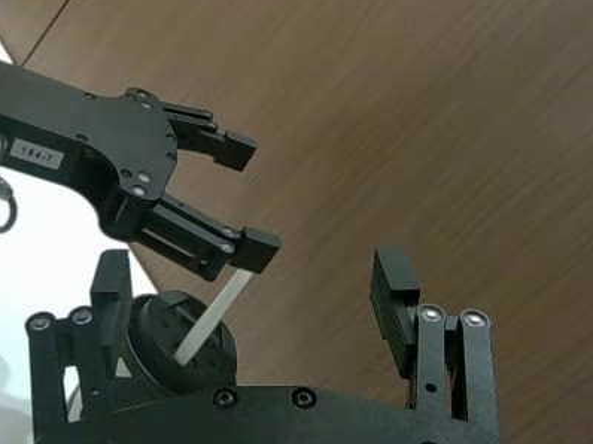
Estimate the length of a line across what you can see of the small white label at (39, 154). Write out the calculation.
Physical size ≈ 2.1 cm
Edge pixels: (12, 146), (61, 162)
Apparent size = √((61 - 12)² + (162 - 146)²) = 52 px
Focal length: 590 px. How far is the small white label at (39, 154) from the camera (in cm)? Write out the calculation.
Distance = focal length · physical size / apparent size = 590 · 2.1 / 52 = 23.8 cm
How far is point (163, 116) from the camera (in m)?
0.291
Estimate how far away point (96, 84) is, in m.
0.693
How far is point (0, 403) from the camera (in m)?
0.372
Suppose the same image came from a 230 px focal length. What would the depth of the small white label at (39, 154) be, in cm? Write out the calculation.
Distance = focal length · physical size / apparent size = 230 · 2.1 / 52 = 9.3 cm
